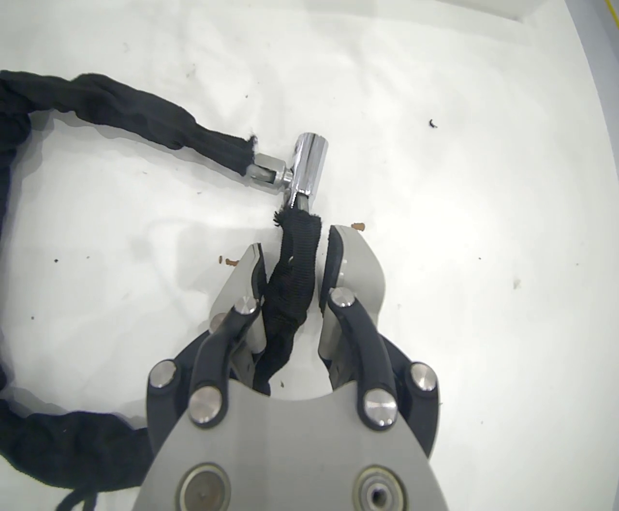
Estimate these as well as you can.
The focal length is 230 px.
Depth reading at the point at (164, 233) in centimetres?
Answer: 12.8 cm
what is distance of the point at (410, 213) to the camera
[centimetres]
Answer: 15.4 cm
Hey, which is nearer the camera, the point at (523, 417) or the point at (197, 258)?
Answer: the point at (197, 258)
